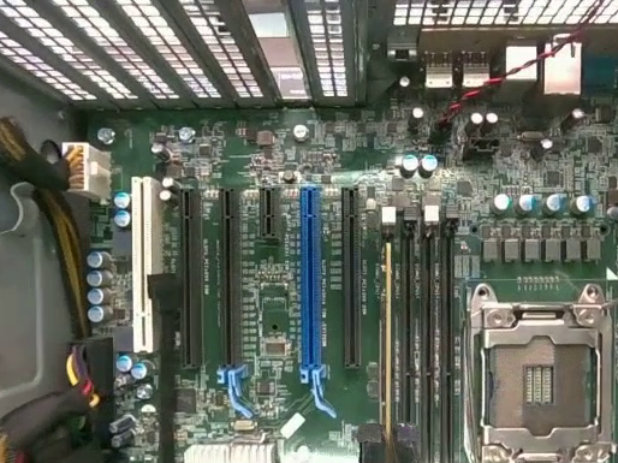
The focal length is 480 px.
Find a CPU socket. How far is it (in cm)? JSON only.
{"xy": [538, 357], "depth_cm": 24.1}
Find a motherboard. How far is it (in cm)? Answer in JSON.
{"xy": [474, 219], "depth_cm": 24.3}
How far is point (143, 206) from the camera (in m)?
0.231
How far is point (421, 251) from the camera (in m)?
0.241
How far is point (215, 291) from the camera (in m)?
0.245
